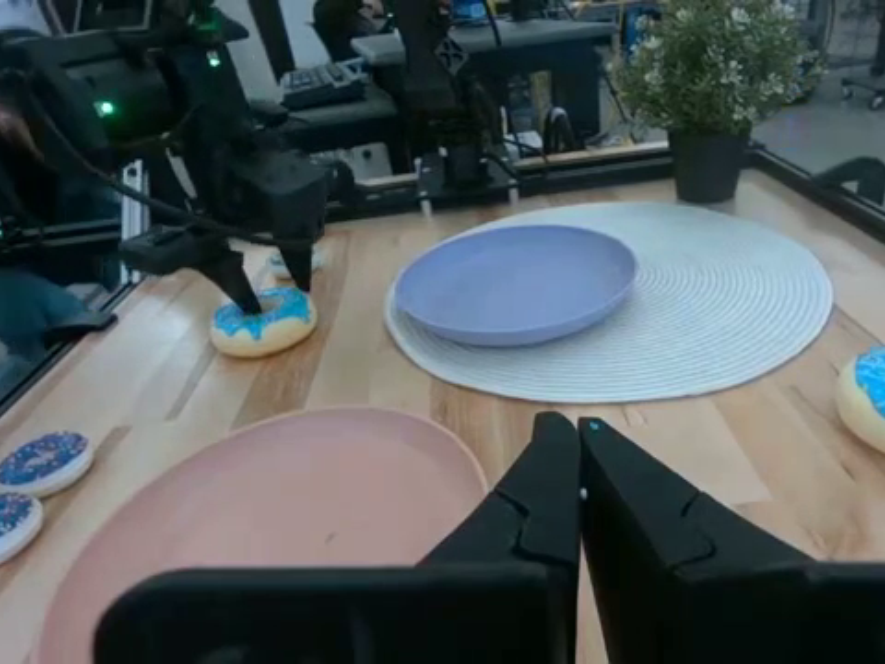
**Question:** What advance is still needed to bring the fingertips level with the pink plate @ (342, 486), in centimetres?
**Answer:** 18.1 cm

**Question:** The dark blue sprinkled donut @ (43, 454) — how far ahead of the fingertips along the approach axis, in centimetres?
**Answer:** 22.0 cm

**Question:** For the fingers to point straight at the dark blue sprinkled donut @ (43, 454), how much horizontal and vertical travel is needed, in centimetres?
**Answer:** 30.3 cm left; 14.0 cm down

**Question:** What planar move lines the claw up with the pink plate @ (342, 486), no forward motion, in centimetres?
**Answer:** 10.7 cm left; 13.5 cm down

